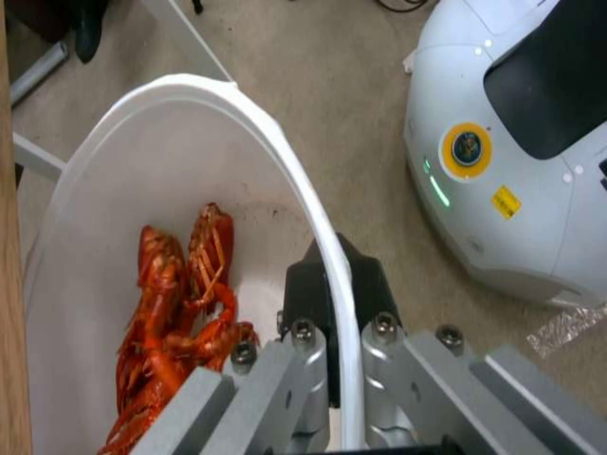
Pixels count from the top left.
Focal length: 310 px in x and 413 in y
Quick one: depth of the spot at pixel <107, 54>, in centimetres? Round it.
128 cm

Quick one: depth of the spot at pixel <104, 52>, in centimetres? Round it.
128 cm

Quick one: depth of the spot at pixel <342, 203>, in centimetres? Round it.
86 cm

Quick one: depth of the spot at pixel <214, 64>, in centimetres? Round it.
105 cm

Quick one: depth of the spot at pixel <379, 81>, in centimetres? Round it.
89 cm

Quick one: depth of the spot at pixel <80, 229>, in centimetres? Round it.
22 cm

